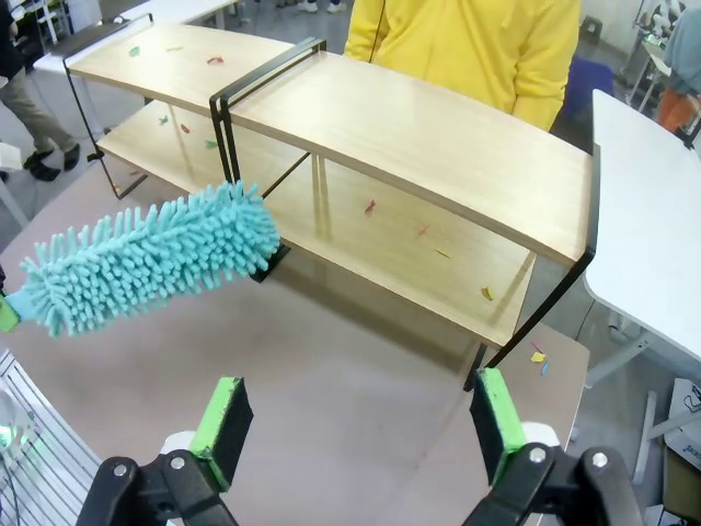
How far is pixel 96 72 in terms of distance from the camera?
477mm

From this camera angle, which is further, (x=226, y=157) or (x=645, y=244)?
(x=645, y=244)

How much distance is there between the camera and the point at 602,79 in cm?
171.4

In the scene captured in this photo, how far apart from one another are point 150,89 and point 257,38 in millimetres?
195

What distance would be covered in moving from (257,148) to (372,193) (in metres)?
0.221

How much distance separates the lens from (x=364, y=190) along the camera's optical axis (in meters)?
0.601

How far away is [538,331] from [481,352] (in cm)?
12.5

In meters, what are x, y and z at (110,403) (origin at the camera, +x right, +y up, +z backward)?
(-0.388, -0.216, -0.527)

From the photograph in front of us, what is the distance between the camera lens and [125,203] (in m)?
0.768

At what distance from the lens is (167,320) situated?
2.038 feet

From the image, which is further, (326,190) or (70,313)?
(326,190)

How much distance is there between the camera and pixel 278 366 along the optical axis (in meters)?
0.594

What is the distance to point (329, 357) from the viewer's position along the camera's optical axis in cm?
60.8

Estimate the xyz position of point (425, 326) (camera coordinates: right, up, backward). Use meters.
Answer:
(0.124, -0.095, -0.650)

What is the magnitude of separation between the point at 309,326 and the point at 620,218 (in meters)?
0.874

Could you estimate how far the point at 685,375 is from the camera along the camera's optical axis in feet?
4.798

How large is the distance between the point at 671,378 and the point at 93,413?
7.408 feet

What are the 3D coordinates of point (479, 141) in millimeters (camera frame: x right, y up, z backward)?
(140, 139, -402)

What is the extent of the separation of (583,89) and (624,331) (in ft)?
4.173

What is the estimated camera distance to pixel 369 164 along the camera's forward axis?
363 mm

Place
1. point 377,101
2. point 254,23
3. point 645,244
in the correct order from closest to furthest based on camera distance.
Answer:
point 377,101 → point 645,244 → point 254,23

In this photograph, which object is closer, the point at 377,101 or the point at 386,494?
the point at 377,101

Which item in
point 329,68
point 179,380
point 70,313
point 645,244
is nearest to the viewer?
point 70,313
